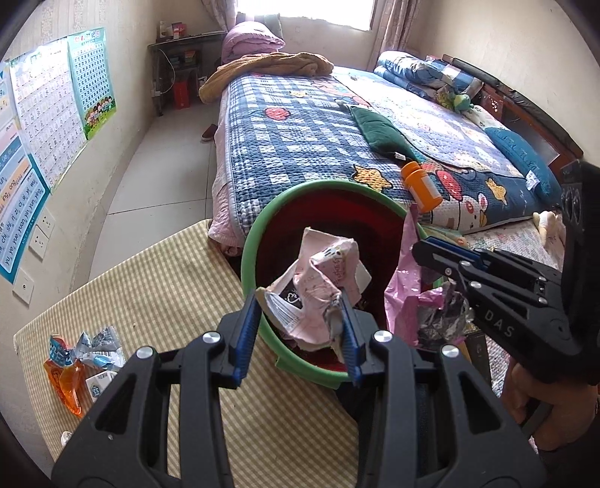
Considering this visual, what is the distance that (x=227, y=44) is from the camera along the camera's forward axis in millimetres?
1272

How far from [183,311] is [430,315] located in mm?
302

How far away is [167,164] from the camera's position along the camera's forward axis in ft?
3.90

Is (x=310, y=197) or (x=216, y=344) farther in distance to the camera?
(x=310, y=197)

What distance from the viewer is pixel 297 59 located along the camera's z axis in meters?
0.99

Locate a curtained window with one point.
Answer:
[303, 11]

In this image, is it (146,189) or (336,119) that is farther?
(146,189)

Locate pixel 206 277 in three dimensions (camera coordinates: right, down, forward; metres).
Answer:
(-0.138, 0.063, 0.325)

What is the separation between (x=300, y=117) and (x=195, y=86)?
5.916 feet

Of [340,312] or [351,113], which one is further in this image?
[351,113]

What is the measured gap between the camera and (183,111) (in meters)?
1.70

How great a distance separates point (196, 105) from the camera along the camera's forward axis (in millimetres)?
1780

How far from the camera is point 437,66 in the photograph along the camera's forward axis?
57.47 inches

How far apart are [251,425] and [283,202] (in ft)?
0.91

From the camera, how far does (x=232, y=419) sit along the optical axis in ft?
0.68

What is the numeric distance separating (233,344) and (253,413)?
0.761 ft

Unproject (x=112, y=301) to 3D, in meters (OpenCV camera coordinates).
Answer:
(-0.298, 0.107, 0.269)

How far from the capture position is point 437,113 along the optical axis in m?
1.08
